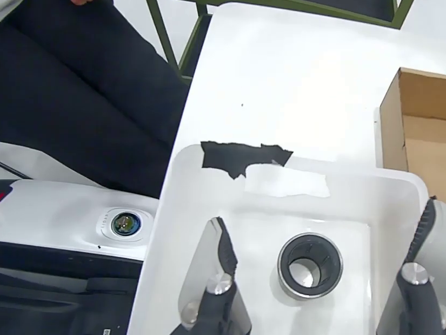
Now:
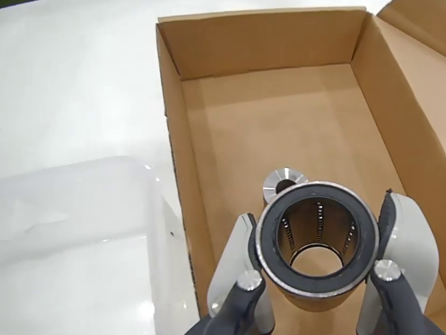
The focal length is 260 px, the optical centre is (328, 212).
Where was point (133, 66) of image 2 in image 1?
[348, 89]
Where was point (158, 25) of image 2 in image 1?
[399, 72]
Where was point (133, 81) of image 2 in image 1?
[347, 101]
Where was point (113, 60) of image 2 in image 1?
[334, 79]
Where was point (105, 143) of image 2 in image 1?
[325, 143]
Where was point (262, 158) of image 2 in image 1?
[434, 189]
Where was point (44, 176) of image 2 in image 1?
[362, 170]
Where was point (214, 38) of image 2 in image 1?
[428, 91]
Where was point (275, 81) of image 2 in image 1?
out of view
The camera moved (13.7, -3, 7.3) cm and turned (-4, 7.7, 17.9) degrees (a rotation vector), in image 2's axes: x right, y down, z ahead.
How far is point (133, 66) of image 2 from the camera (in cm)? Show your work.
In image 1: (348, 89)
Lens distortion: too large to triangulate
Estimated depth ≈ 27.3 cm
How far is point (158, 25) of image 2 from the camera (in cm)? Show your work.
In image 1: (399, 72)
Lens distortion: too large to triangulate
Estimated depth ≈ 21.5 cm
